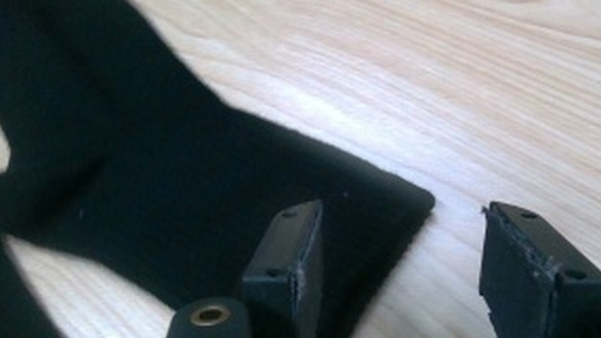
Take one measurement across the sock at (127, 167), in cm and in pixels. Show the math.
True size ≈ 8.4 cm
Edges: (74, 252), (187, 73)
Size in pixels = √((187 − 74)² + (252 − 73)²) = 212 px
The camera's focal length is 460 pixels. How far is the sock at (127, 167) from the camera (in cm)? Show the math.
Depth = focal length × true size ÷ size in pixels = 460 × 8.4 ÷ 212 = 18.2 cm
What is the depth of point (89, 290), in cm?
15.4
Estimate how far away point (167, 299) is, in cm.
14.6
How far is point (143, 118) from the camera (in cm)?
18.2
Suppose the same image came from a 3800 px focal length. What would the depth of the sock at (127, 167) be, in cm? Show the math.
Depth = focal length × true size ÷ size in pixels = 3800 × 8.4 ÷ 212 = 150.6 cm
